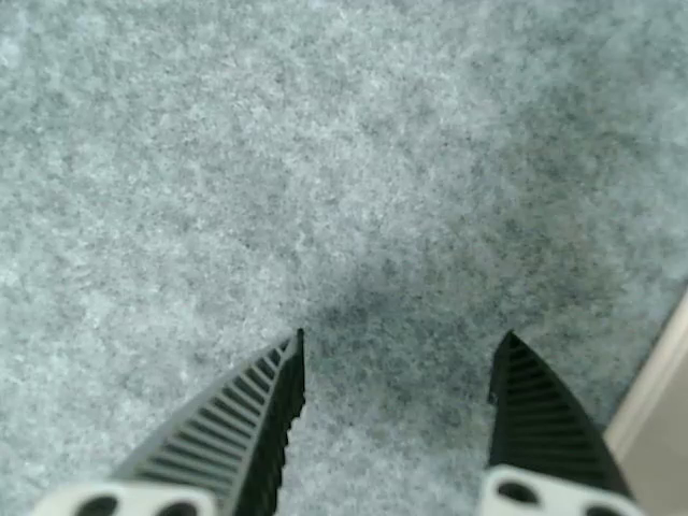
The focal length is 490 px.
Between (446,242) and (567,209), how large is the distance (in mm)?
34

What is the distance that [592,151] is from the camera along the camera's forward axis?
0.131 m

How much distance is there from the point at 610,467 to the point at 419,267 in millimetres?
70

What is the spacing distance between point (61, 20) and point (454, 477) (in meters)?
0.174

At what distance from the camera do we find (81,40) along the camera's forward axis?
12.6 centimetres

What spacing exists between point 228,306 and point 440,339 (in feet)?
0.209

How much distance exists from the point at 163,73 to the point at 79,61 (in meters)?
0.022

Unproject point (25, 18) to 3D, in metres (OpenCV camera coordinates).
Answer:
(-0.080, -0.061, 0.125)

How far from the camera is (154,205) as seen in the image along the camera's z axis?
138mm

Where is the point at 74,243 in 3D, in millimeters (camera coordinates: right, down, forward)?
(-75, -3, 141)

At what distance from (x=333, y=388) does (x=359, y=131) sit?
7.7 cm

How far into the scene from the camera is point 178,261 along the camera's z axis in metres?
0.142

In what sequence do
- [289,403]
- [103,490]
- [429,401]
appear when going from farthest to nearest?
1. [429,401]
2. [289,403]
3. [103,490]

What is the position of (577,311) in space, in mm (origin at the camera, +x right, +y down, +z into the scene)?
(70, 16, 141)

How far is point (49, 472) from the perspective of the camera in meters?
0.163

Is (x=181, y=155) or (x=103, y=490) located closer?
(x=103, y=490)

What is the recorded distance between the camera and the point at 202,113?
13.2 cm

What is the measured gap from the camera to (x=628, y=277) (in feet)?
0.455

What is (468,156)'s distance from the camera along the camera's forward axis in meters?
0.132

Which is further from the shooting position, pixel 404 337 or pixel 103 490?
pixel 404 337

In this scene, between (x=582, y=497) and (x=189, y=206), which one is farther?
(x=189, y=206)

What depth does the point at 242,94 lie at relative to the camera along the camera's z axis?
0.130 m

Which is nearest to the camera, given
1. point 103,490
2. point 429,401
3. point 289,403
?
point 103,490
